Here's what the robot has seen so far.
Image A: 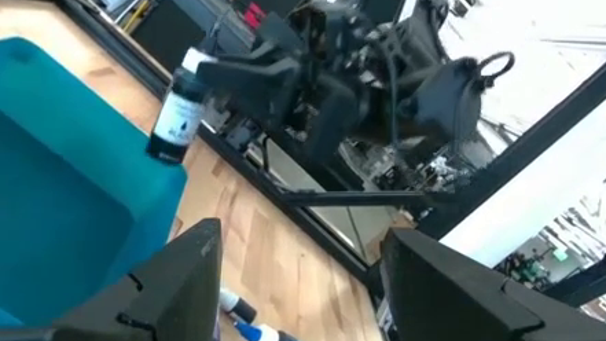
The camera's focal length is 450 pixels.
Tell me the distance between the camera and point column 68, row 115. Approx. 0.365 m.
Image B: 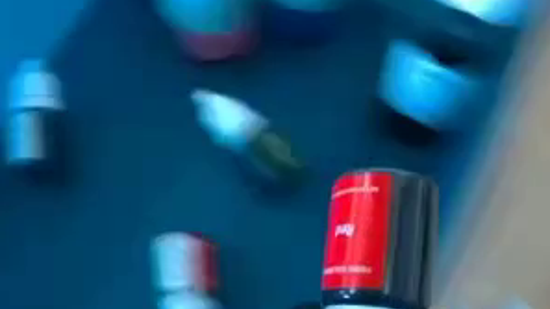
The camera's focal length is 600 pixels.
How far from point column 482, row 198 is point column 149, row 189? Approx. 0.145 m.
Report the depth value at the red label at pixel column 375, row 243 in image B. Approx. 0.092 m.
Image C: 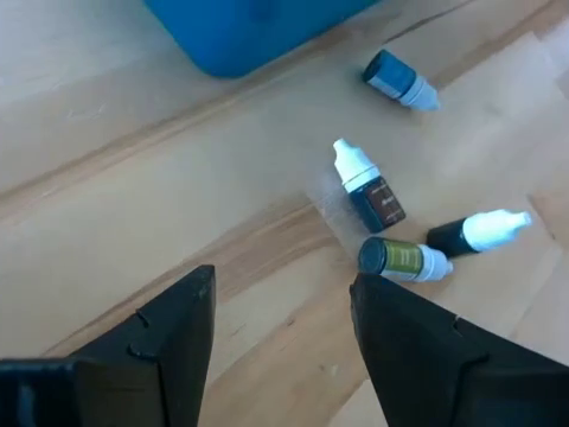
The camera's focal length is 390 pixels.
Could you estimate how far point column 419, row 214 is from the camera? Approx. 0.216 m.
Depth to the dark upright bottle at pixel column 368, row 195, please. Approx. 0.183 m.
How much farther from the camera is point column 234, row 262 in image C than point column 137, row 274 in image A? 0.091 m.
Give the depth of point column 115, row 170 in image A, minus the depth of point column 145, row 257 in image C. 0.234 m.
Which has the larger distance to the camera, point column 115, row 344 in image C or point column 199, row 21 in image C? Point column 199, row 21 in image C.
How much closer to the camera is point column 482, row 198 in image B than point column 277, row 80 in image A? 0.083 m.
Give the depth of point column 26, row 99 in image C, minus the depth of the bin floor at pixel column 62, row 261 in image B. -0.099 m.
